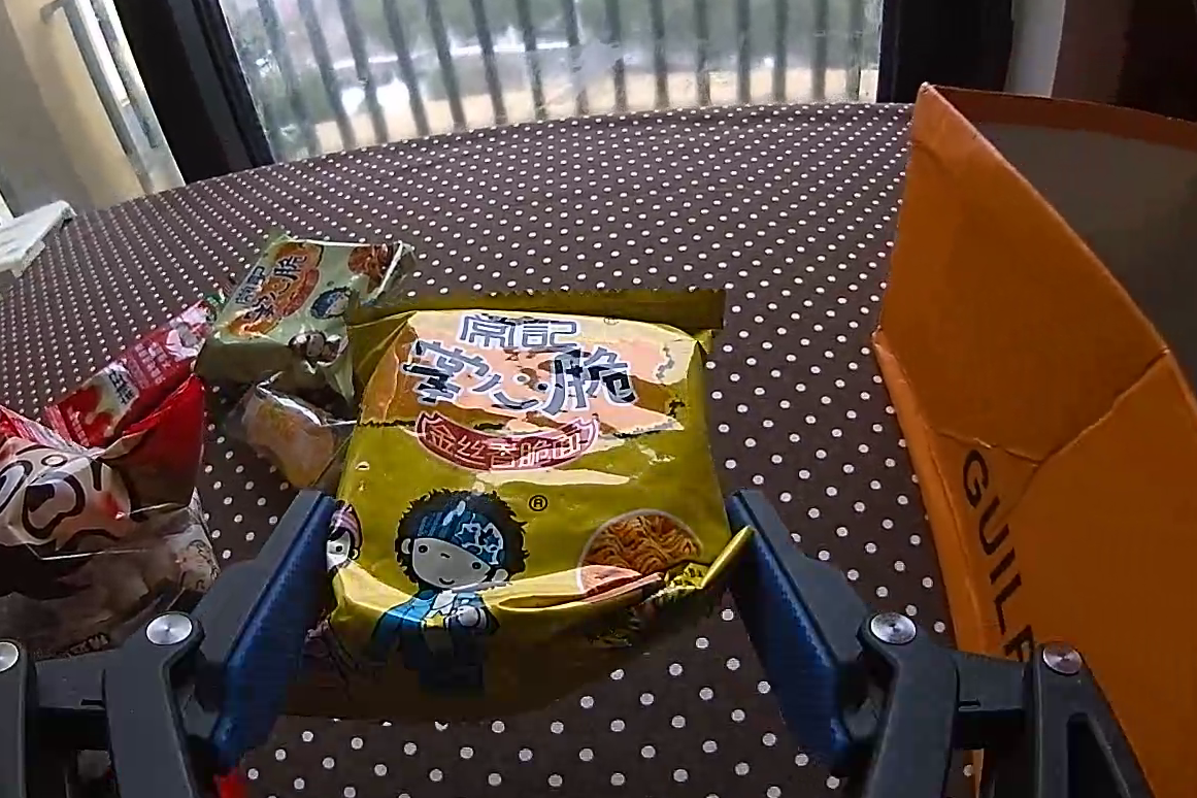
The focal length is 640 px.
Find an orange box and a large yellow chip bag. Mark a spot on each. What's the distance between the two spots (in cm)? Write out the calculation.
Orange box: pixel (1046, 342), depth ≈ 11.2 cm
Large yellow chip bag: pixel (531, 520), depth ≈ 10.0 cm
Offset in the image plane ≈ 12.0 cm
Depth offset = 11.2 − 10.0 = 1.2 cm
Distance = √(offset in the image plane² + depth offset²) = √(12.0² + 1.2²) = 12.1 cm
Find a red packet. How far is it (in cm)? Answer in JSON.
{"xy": [159, 361], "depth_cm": 28.8}
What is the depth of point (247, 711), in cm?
6.7
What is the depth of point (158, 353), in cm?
29.3
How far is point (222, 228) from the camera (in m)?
0.408
